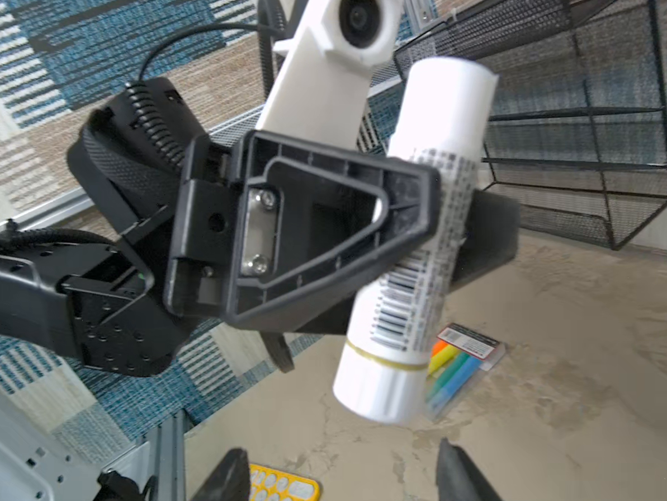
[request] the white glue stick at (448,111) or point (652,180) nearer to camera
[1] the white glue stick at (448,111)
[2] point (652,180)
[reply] 1
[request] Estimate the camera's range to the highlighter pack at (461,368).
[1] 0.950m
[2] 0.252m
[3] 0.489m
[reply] 3
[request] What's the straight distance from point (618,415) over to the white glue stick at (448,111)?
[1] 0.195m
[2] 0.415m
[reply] 2
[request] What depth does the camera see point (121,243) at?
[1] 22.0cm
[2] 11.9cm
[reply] 1
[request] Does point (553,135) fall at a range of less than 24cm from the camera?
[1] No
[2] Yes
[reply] 1
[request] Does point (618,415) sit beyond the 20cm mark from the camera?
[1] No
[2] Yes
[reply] 2
